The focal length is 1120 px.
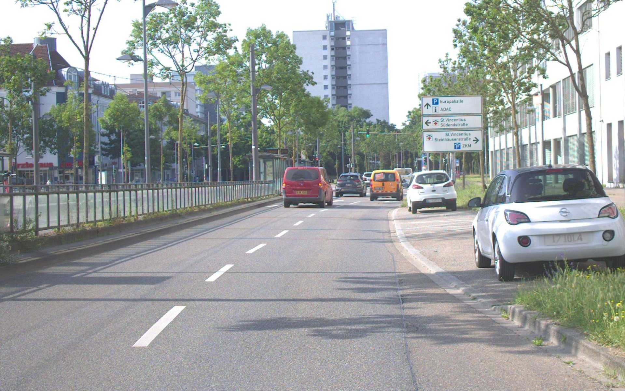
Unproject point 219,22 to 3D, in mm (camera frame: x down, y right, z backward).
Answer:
(-5675, -3066, -37784)

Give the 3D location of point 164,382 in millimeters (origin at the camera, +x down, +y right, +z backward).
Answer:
(1392, -1074, -8211)

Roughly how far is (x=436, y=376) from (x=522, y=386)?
0.75 meters

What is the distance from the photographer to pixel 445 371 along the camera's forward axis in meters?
8.57

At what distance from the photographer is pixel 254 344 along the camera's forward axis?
391 inches

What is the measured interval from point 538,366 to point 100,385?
3.29 meters

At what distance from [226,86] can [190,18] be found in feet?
27.1

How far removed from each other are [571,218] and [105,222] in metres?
13.1

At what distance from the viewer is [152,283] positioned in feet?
50.2

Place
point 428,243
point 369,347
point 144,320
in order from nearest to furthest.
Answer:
1. point 369,347
2. point 144,320
3. point 428,243

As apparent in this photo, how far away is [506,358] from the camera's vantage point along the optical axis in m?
8.93

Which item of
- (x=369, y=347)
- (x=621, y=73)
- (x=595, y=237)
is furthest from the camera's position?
(x=621, y=73)

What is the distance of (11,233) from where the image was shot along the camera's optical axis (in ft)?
56.3

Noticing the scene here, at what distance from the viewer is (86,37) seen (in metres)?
27.1

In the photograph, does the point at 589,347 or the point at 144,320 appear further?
the point at 144,320

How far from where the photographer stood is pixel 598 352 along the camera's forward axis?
8.45 metres

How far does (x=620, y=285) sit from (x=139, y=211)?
19199mm

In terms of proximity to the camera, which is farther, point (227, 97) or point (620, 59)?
point (620, 59)

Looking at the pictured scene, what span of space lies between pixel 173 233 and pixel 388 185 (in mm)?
35173

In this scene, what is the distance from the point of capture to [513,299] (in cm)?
1271

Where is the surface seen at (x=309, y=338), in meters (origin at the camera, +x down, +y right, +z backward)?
(1.34, -0.01, -10.25)

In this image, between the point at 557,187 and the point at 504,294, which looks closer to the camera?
the point at 504,294

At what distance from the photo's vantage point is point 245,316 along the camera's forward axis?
1177 centimetres
